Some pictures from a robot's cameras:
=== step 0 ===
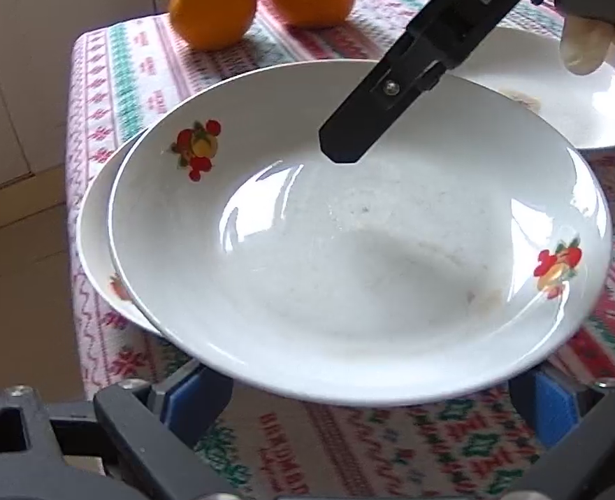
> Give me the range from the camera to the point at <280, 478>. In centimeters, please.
18 centimetres.
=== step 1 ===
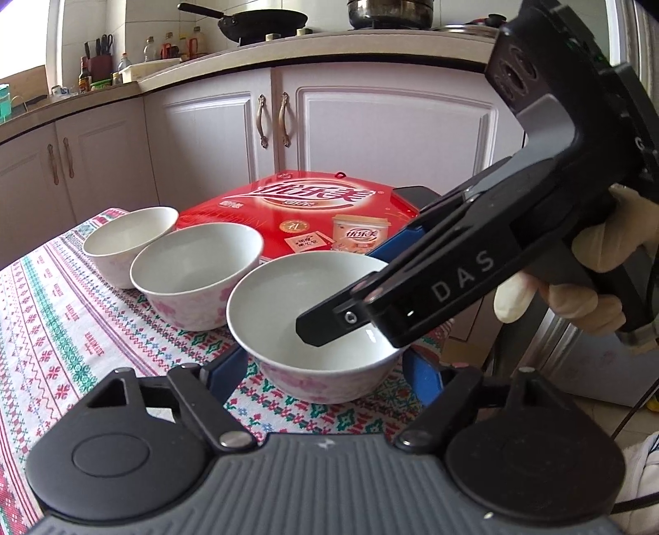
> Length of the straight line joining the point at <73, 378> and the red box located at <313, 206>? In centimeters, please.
39 centimetres.
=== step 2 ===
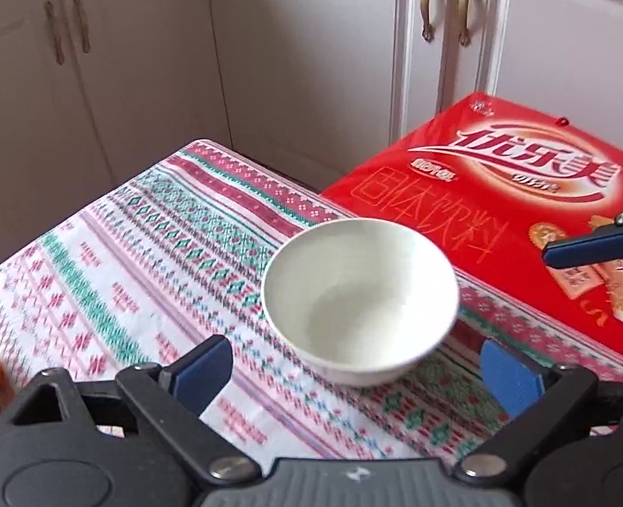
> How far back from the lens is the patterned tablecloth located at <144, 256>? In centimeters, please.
34 centimetres.
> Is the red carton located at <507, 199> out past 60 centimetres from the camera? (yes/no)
No.
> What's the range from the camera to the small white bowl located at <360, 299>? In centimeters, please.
29 centimetres.
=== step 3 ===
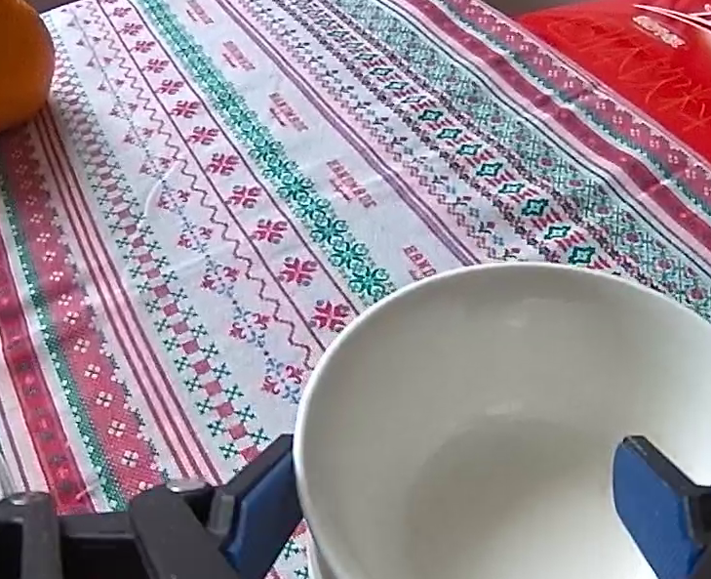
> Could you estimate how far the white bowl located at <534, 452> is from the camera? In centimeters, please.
18 centimetres.
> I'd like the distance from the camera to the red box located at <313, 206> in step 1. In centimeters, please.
46 centimetres.
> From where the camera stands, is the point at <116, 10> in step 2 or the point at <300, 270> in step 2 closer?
The point at <300, 270> in step 2.
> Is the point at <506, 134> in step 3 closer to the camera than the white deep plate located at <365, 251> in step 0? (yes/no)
No.
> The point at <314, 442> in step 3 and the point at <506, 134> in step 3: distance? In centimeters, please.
28 centimetres.
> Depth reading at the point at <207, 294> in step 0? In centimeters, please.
17 centimetres.
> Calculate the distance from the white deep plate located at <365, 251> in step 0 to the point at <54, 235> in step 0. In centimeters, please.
109 centimetres.
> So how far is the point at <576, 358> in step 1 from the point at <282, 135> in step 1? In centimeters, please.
81 centimetres.
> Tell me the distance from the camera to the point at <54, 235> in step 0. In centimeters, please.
110 centimetres.
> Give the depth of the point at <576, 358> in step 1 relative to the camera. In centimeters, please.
39 centimetres.
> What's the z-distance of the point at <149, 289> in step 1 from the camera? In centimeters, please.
21 centimetres.
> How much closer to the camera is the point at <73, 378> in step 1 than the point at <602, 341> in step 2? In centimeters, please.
9 centimetres.
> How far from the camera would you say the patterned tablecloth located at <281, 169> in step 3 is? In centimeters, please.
36 centimetres.
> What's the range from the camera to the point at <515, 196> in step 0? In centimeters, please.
19 centimetres.
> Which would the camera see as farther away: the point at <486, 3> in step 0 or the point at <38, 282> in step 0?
The point at <38, 282> in step 0.
